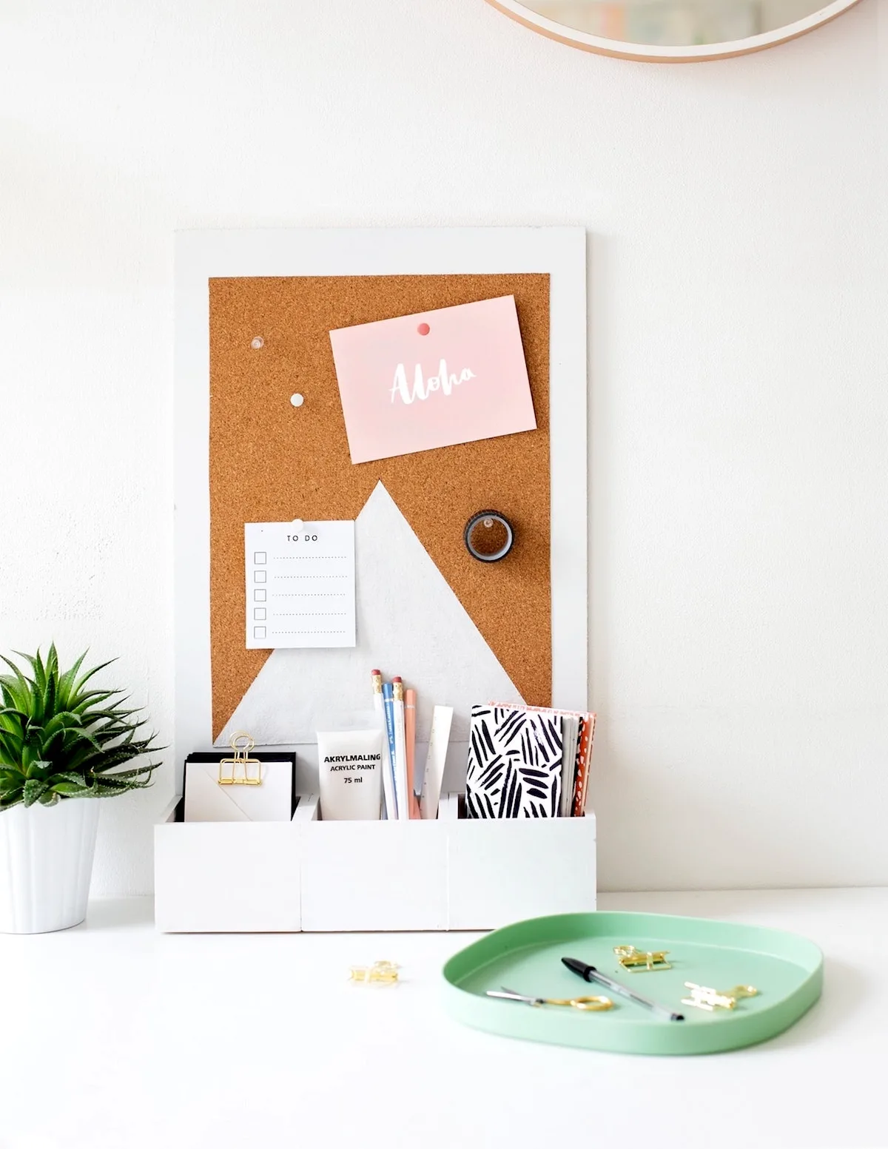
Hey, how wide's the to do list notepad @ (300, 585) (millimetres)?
85 mm
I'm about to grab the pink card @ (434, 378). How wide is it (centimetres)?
14.7 cm
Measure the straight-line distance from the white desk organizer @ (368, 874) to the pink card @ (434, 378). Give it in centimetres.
39.3 cm
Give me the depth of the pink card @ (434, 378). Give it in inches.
50.6 in
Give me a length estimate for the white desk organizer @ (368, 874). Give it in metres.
0.324 m
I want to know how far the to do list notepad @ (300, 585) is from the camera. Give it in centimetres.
128.4 cm
